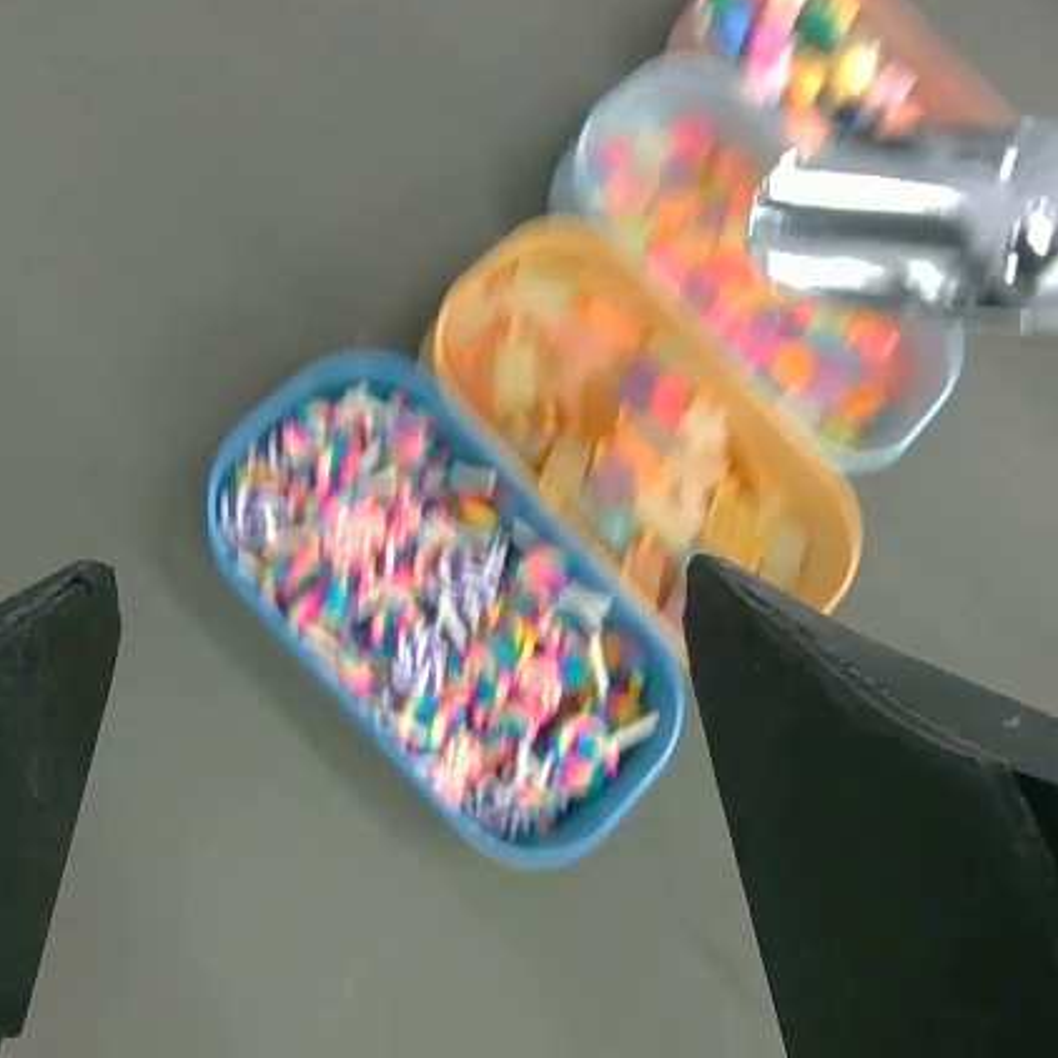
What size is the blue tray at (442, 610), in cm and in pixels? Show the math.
Actual span ~ 19.3 cm
Edge pixels: (258, 407), (631, 806)
Span in pixels = sqrt((631 - 258)**2 + (806 - 407)**2) = 546 px
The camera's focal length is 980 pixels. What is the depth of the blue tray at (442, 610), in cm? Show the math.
Depth = focal length * actual span / span in pixels = 980 * 19.3 / 546 = 34.6 cm
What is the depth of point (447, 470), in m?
0.371
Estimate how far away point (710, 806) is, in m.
0.391
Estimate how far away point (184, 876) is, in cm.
34.2
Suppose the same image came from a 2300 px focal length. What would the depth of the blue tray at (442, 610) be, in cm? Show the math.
Depth = focal length * actual span / span in pixels = 2300 * 19.3 / 546 = 81.3 cm
